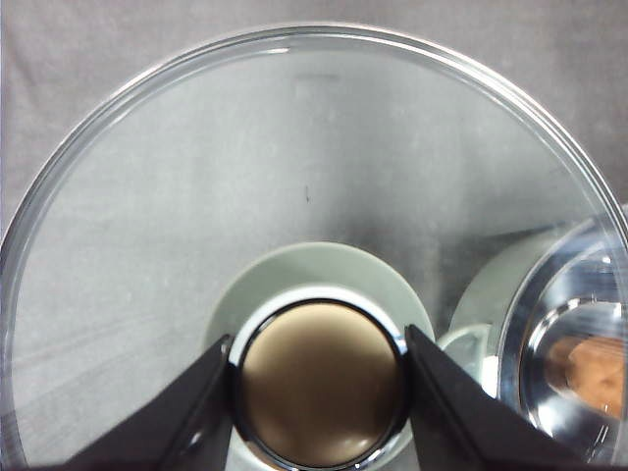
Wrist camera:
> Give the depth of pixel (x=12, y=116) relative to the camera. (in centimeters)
Maybe 47.5 centimeters.
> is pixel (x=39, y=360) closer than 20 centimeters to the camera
No.
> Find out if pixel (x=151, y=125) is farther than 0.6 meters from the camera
No.
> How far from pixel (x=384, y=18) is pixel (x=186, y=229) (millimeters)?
Somewhere around 303 millimeters.
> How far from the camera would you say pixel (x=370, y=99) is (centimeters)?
I'd estimate 46.0 centimeters.
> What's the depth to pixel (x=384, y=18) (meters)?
The depth is 0.478 meters.
